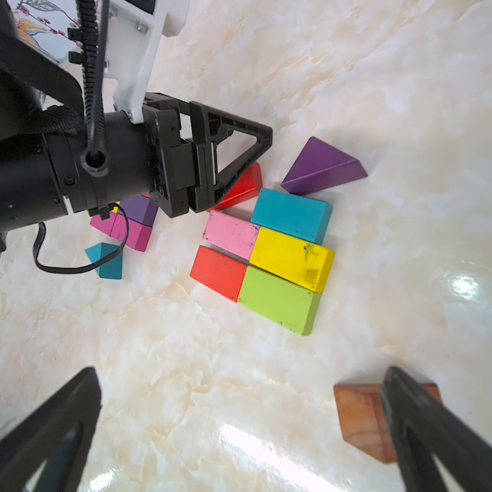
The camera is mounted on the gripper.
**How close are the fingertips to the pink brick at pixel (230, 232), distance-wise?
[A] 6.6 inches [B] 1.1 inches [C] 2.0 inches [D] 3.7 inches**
A

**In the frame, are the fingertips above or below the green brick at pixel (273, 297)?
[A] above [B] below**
B

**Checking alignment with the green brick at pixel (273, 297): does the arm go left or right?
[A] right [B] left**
A

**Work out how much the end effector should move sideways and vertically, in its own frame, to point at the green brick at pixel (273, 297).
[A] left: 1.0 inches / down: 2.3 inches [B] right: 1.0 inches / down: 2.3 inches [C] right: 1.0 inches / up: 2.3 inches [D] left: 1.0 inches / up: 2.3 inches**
B

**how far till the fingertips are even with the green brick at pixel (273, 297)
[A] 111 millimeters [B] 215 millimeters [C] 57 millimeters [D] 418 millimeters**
A

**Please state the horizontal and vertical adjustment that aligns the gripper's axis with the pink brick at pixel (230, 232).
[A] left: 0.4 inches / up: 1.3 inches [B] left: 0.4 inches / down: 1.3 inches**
B

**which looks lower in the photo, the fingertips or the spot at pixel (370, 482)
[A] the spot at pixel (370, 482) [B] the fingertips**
A

